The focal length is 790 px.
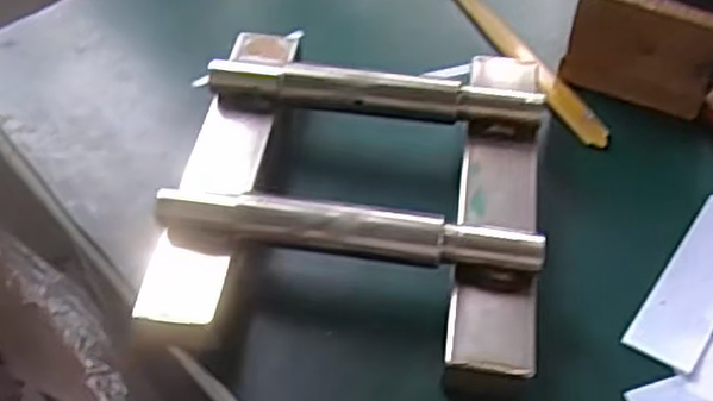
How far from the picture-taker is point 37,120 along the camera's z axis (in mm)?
461

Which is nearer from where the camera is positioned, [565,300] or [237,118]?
[565,300]

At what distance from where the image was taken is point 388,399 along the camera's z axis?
351 millimetres

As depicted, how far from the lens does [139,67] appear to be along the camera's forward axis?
495mm

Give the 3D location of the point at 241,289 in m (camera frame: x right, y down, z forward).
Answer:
(-0.056, 0.043, 0.381)

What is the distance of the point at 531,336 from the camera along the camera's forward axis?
0.346 metres

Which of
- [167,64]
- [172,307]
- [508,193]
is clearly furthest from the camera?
[167,64]

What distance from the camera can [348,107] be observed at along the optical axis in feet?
1.375

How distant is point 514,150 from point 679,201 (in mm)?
94

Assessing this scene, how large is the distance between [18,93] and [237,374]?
233 millimetres

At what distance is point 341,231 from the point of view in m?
0.357

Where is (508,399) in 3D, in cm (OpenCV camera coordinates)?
(6.8, 8.9, 35.4)

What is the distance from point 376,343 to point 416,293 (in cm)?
3.2

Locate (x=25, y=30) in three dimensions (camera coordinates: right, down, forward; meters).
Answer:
(-0.214, -0.110, 0.512)

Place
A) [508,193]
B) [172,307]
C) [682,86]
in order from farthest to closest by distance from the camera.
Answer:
[682,86]
[508,193]
[172,307]

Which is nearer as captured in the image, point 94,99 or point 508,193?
point 508,193

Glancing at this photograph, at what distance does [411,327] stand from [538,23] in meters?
0.280

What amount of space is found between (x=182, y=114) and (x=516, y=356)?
0.247 m

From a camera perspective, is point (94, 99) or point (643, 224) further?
point (94, 99)

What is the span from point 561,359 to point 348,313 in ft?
0.333

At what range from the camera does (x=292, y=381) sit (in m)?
0.363

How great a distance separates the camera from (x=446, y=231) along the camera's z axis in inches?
14.04

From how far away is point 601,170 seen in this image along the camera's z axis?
437 mm
